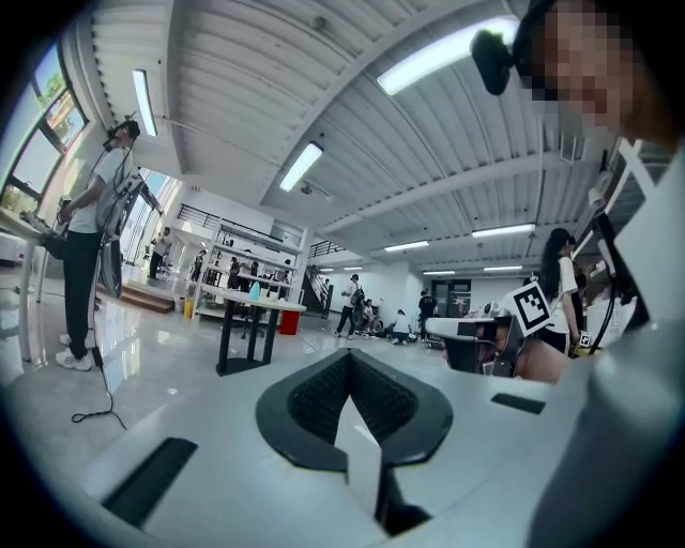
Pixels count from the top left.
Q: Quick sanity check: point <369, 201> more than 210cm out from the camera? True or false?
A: true
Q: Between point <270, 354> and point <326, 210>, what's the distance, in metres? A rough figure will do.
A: About 3.28m, straight-line.
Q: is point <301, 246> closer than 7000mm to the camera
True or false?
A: true
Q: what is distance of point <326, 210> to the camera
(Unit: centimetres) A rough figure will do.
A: That's 370cm.
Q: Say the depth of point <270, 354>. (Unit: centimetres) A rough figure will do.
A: 133cm from the camera.
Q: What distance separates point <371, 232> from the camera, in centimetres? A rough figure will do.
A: The camera is 438cm from point <371, 232>.
